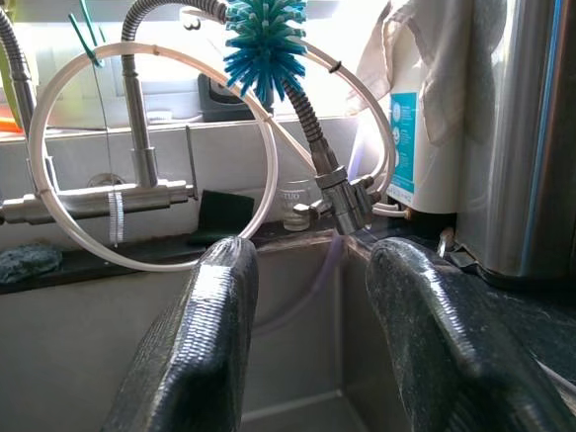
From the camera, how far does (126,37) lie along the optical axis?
0.364 m

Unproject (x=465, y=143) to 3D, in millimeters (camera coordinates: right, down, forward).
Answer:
(160, -65, 353)

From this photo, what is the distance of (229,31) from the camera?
10.36 inches

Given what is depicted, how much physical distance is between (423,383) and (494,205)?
27.8cm

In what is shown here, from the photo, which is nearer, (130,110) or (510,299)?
(510,299)

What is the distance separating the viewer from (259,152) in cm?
46.8

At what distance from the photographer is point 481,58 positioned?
318mm

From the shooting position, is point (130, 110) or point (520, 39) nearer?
point (520, 39)

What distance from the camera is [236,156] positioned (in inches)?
18.17

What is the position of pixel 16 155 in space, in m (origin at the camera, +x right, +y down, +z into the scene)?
(-0.272, -0.060, 0.390)

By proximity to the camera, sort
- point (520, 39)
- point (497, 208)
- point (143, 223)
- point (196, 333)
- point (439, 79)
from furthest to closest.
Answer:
point (143, 223) → point (439, 79) → point (497, 208) → point (520, 39) → point (196, 333)

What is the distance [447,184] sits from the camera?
379mm

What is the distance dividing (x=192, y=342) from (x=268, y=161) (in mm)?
409

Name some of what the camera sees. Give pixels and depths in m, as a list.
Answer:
- faucet [140, 130]: 0.388 m

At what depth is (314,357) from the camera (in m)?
0.498

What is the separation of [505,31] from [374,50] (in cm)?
15.6

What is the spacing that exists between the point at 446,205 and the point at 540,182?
10.5 centimetres

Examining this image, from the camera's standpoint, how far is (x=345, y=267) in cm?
45.1
